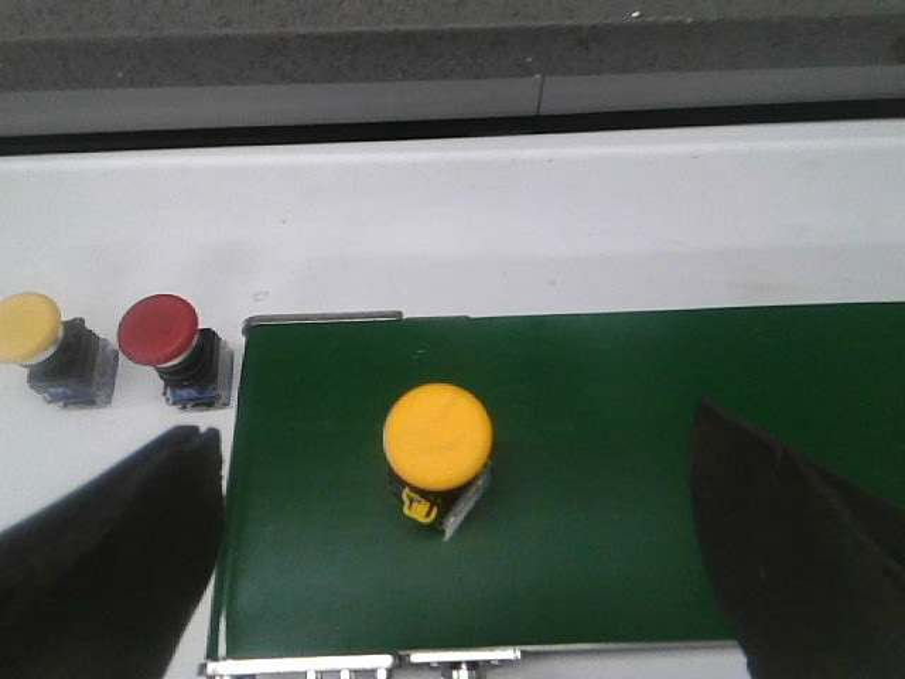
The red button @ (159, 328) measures 0.037 m across.
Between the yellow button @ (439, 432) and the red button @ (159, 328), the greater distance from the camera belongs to the red button.
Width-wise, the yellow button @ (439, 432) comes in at 0.041 m.
